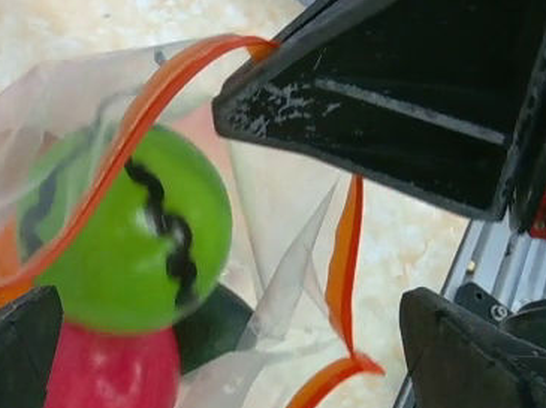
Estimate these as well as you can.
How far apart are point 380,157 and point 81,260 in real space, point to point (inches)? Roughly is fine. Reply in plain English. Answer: Around 4in.
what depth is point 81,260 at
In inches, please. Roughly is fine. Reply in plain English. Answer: About 8in from the camera.
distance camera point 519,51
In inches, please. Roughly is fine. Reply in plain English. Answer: The depth is 5in.
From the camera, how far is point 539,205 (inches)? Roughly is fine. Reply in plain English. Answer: 5in from the camera.
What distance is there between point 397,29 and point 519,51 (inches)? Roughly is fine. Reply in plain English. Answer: ~1in
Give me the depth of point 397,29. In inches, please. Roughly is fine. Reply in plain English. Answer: Depth: 5in.
